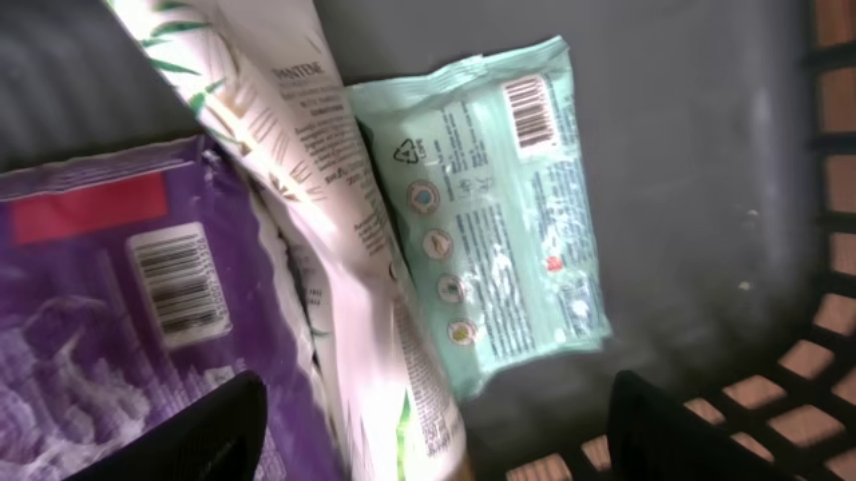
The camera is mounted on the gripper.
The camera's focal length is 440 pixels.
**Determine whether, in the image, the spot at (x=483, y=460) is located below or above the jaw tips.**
below

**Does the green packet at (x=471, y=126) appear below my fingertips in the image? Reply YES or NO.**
NO

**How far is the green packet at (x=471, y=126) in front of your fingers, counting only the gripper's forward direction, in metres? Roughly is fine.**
0.10 metres

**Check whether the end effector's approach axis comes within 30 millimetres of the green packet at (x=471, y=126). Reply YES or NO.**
NO

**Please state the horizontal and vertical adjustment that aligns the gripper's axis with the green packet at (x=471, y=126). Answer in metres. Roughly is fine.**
right 0.02 metres; up 0.04 metres

